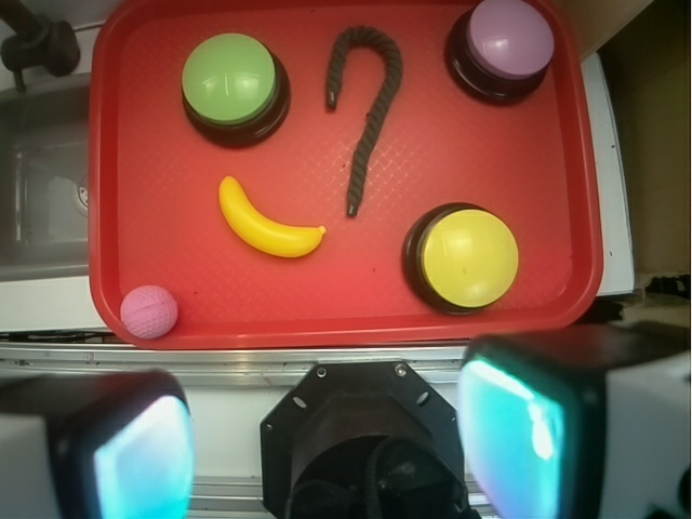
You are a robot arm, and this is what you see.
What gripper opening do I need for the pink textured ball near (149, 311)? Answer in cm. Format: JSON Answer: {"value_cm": 4.1}
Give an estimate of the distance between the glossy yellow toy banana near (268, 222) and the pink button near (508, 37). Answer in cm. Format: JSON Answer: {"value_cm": 24.8}
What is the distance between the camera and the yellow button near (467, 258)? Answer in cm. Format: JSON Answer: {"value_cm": 26.1}
